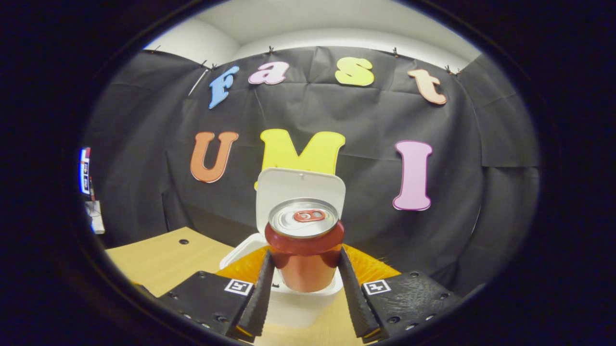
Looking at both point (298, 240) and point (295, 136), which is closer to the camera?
point (298, 240)

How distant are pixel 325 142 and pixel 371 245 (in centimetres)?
50.7

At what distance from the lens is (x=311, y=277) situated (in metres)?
0.102

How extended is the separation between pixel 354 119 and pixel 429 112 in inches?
14.48

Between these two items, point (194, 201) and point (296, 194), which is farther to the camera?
point (194, 201)

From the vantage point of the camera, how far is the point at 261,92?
2.124ft

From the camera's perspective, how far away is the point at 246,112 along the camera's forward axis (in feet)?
2.156

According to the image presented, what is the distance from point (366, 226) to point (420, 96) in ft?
2.320

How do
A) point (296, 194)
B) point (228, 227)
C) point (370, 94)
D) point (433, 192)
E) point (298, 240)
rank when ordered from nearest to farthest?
point (298, 240) < point (296, 194) < point (433, 192) < point (370, 94) < point (228, 227)

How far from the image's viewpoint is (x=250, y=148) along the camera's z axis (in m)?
0.641

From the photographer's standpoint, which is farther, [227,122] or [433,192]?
[227,122]

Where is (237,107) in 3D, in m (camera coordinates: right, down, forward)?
(-0.386, -0.418, 0.664)

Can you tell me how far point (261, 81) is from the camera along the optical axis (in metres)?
0.650

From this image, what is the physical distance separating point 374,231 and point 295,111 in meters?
0.649

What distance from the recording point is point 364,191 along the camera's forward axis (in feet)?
1.774

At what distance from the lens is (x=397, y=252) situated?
520 millimetres

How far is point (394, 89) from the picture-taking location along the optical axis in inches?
20.50

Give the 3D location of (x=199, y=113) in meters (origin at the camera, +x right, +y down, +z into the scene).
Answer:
(-0.686, -0.453, 0.689)

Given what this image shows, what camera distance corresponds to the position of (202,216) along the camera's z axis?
2.144 ft

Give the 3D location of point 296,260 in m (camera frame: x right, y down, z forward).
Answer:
(-0.010, 0.064, 0.092)

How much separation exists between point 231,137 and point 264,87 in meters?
0.346

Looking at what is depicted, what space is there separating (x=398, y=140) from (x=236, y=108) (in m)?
0.789

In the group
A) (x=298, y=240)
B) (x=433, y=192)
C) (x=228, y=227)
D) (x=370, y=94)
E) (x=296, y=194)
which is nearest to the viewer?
(x=298, y=240)
